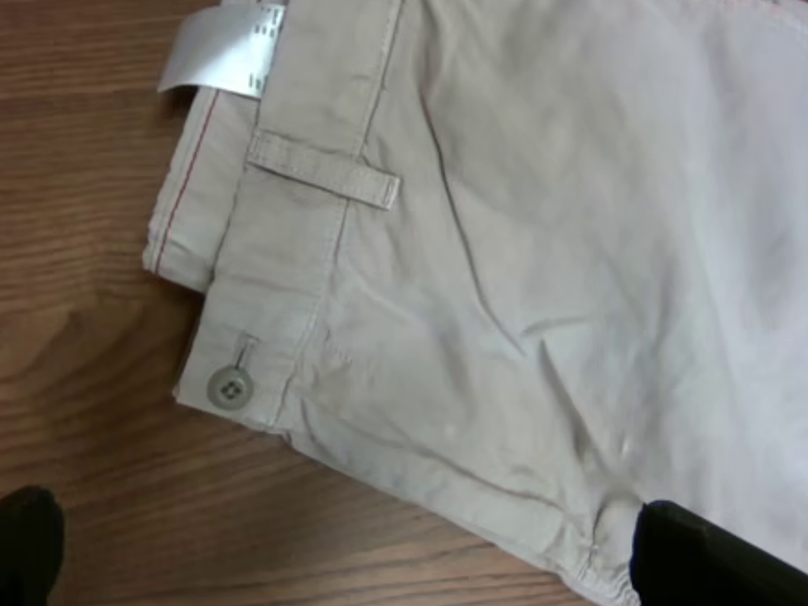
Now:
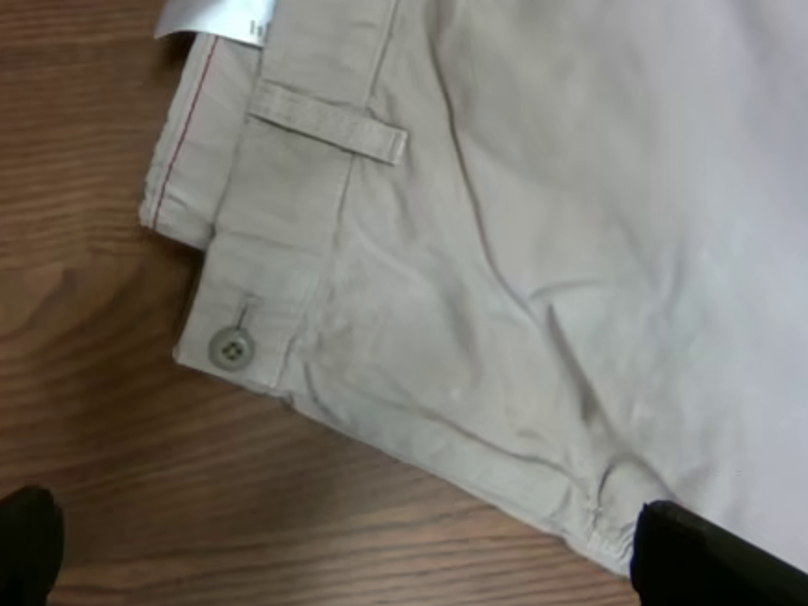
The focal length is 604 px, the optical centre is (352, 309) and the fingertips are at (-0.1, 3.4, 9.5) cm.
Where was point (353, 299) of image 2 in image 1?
[348, 339]
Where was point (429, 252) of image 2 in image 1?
[422, 293]
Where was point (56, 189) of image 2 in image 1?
[63, 234]
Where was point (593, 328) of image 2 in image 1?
[583, 363]
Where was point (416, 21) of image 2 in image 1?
[406, 74]
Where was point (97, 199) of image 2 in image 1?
[103, 242]
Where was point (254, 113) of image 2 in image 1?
[253, 162]
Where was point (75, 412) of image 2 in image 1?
[78, 451]
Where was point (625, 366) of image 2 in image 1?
[615, 400]
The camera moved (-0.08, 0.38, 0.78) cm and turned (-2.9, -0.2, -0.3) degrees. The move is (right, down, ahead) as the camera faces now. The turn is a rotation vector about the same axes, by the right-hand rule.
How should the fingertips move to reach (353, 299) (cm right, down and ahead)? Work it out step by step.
Same point in image 1: (348, 339)
Lens distortion: small
Corrected for the turn = (348, 339) rotated by (2.9, 0.2, 0.3) degrees = (350, 308)
Parallax in y = 308 − 299 = 9 px, too small to triangulate
Depth ≈ 25.5 cm
Right of the camera = (x − centre x) × depth ÷ focal length = (353 − 352) × 25.5 ÷ 604 = 0.0 cm
Down from the camera = (y − centre y) × depth ÷ focal length = (299 − 309) × 25.5 ÷ 604 = -0.4 cm
Offset = (right, down, depth) − fingertips = (0.0, -0.4, 25.5) − (-0.1, 3.4, 9.5) = (0.1, -3.8, 16.0) cm
If I closed now, would that point be between the fingertips? no
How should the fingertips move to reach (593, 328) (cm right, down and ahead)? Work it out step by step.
Same point in image 1: (583, 363)
Lens distortion: small
Corrected for the turn = (583, 363) rotated by (2.9, 0.2, 0.3) degrees = (584, 334)
Parallax in x = 584 − 593 = -9 px, too small to triangulate
Depth ≈ 26.6 cm
Right of the camera = (x − centre x) × depth ÷ focal length = (593 − 352) × 26.6 ÷ 604 = 10.6 cm
Down from the camera = (y − centre y) × depth ÷ focal length = (328 − 309) × 26.6 ÷ 604 = 0.8 cm
Offset = (right, down, depth) − fingertips = (10.6, 0.8, 26.6) − (-0.1, 3.4, 9.5) = (10.7, -2.6, 17.1) cm
If I closed now, would that point be between the fingertips? no
